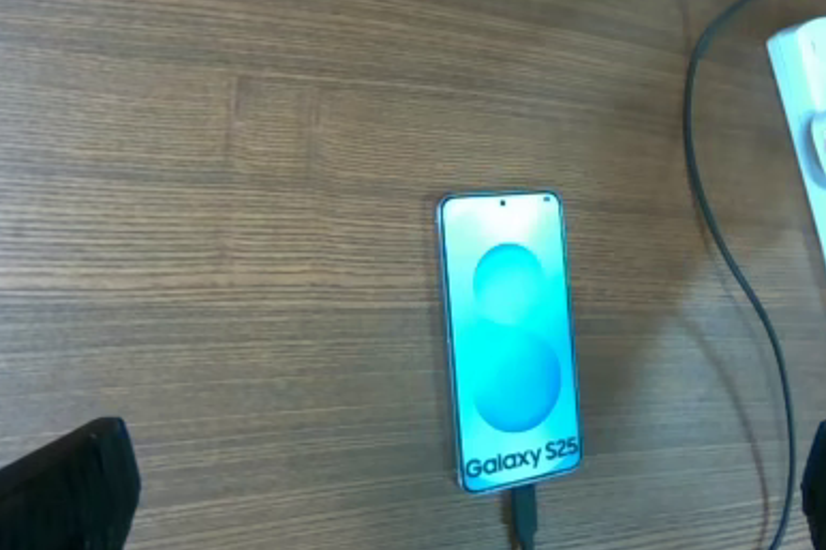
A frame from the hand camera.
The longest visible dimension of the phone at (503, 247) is 145 millimetres.
